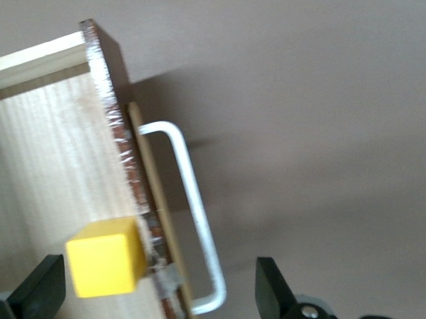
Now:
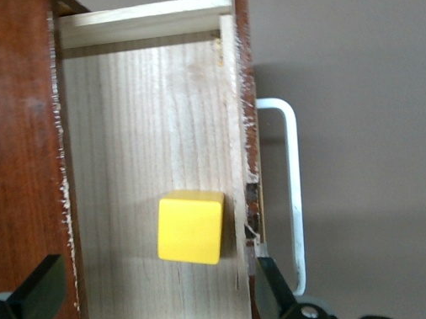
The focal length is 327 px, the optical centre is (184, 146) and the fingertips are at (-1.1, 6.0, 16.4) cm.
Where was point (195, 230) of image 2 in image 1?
[108, 263]
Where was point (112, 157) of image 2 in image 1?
[24, 203]
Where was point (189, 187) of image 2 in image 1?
[105, 217]
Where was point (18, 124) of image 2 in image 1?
out of view
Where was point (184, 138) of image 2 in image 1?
[89, 171]
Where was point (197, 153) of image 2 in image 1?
[104, 183]
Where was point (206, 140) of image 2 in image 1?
[110, 168]
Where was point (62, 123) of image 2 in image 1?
out of view
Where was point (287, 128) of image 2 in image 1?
[175, 145]
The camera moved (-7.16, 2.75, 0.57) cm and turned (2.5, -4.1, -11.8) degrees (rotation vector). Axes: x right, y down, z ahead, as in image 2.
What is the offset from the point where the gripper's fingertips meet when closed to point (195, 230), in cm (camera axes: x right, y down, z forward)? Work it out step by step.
Same point in image 1: (108, 263)
Lens distortion: small
Corrected for the turn = (108, 263) rotated by (-2.5, 4.1, 11.8) degrees = (108, 261)
Disparity in x = 108 - 195 = -87 px
Pixels from centre = 108 - 184 = -76 px
Depth = (focal length · move right - pixels from centre · move ahead) / disparity = (327 · (-7.16) - (-76) · 0.57) / (-87) = (-2341.32 - (-43.32)) / (-87) = -2298 / (-87) = 26.4 cm
Right of the camera = (x - centre x) · depth / focal length = (195 - 184) · 26.4 / 327 = 0.9 cm
Down from the camera = (y - centre y) · depth / focal length = (230 - 146) · 26.4 / 327 = 6.8 cm
Offset = (right, down, depth) - fingertips = (0.9, 6.8, 26.4) - (-1.1, 6.0, 16.4) = (2.0, 0.8, 10.0) cm
Between the fingers? no
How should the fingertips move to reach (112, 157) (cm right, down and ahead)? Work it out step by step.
Same point in image 1: (24, 203)
Lens distortion: small
Corrected for the turn = (24, 203) rotated by (-2.5, 4.1, 11.8) degrees = (42, 185)
Disparity in x = 42 - 112 = -70 px
Pixels from centre = 42 - 184 = -142 px
Depth = (focal length · move right - pixels from centre · move ahead) / disparity = (327 · (-7.16) - (-142) · 0.57) / (-70) = (-2341.32 - (-80.94)) / (-70) = -2260.38 / (-70) = 32.3 cm
Right of the camera = (x - centre x) · depth / focal length = (112 - 184) · 32.3 / 327 = -7.1 cm
Down from the camera = (y - centre y) · depth / focal length = (157 - 146) · 32.3 / 327 = 1.1 cm
Offset = (right, down, depth) - fingertips = (-7.1, 1.1, 32.3) - (-1.1, 6.0, 16.4) = (-6.0, -4.9, 15.9) cm
Between the fingers? no
